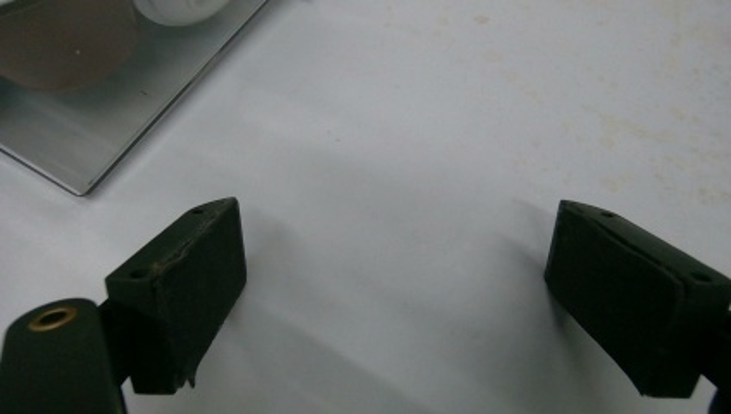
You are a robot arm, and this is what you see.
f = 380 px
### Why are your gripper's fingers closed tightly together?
They aren't closed; the two dark fingers are spread wide apart with a gap between them.

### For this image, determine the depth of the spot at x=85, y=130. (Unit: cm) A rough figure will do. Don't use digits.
Sixteen centimetres

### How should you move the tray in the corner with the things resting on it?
Slowly, keeping it level

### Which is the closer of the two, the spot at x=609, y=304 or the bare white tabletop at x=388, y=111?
The spot at x=609, y=304

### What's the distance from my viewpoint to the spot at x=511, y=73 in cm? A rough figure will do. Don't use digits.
Seventeen centimetres

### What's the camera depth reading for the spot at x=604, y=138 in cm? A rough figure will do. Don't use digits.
Sixteen centimetres

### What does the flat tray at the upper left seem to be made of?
It seems to be made of smooth grey metal.

